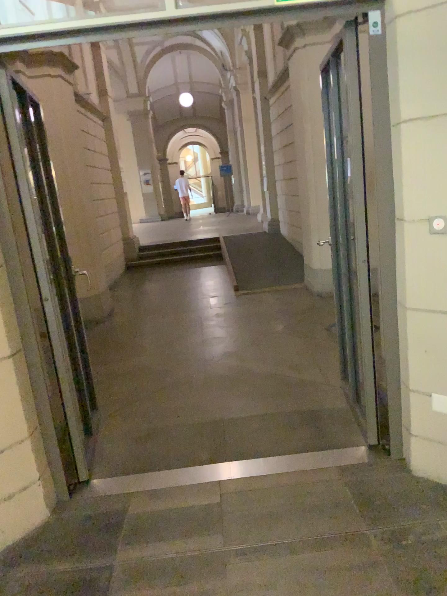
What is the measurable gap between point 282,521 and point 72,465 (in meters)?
1.11

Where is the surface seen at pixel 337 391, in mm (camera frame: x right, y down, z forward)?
(775, 650, 3396)

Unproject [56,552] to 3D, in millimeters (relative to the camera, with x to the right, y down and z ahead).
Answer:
(-730, 1107, 2148)

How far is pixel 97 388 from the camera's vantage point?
3.88 m

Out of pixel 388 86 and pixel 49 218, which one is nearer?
pixel 388 86

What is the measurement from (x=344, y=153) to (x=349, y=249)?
49 cm

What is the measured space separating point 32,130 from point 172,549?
2102 mm

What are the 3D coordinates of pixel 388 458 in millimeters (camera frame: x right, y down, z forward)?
(849, 839, 2562)

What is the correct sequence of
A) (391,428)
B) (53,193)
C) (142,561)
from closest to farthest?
(142,561) < (391,428) < (53,193)

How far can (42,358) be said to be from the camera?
7.88 ft

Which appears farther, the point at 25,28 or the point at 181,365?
the point at 181,365

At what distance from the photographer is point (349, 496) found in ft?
7.54

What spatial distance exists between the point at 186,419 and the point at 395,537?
1.56 metres

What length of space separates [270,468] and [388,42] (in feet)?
6.73

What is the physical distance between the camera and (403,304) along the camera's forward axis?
224 cm

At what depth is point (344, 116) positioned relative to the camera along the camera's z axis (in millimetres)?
2451

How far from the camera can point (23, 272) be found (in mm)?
2320

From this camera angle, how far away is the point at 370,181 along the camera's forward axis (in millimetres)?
2281

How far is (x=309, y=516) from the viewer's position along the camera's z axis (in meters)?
2.19

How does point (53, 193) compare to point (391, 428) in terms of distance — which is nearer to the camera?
point (391, 428)

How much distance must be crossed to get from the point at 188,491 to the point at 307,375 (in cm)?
156

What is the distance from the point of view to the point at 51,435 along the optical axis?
246 cm

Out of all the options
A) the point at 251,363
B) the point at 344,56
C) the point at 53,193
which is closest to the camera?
the point at 344,56
